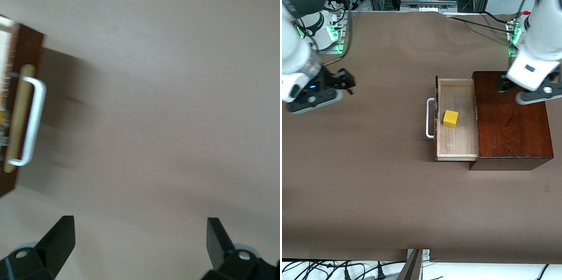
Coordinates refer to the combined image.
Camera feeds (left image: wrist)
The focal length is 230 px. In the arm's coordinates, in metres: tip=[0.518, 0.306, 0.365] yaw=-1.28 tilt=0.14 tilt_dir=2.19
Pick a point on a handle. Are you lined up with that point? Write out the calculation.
Handle: at (28, 126)
Spot straight below the gripper: (172, 141)
Gap right in the image ~ -0.248 m
Gap up in the image ~ 0.048 m
Image right, in the arm's axes = (cos(yaw), sin(yaw)) = (cos(-1.28), sin(-1.28)) = (0.287, -0.958)
Image up, in the arm's axes = (-sin(yaw), cos(yaw)) = (0.958, 0.287)
Move = gap right * image right + gap up * image up = -0.248 * (0.287, -0.958) + 0.048 * (0.958, 0.287) = (-0.025, 0.251) m
New position = tip + move = (0.518, 0.306) + (-0.025, 0.251) = (0.493, 0.557) m
Distance to move = sqrt((-0.025)**2 + 0.251**2) = 0.252 m
Lined up (within 0.02 m)? 0.252 >= 0.02, so no
